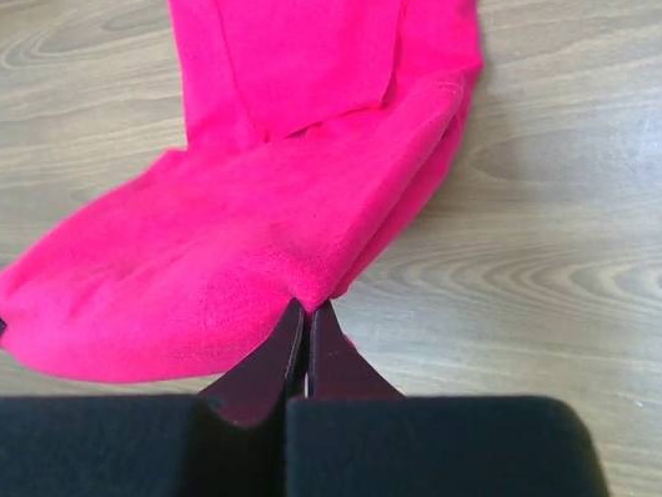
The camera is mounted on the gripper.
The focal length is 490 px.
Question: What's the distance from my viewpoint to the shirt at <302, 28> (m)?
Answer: Around 0.327 meters.

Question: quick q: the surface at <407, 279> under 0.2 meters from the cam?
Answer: no

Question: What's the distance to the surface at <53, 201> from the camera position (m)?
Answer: I'd say 0.481 meters.

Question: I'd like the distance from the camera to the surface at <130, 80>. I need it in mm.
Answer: Close to 420 millimeters.

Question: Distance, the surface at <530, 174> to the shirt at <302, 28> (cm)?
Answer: Best guess: 17.6 centimeters.

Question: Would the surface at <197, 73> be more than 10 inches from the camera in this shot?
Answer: yes

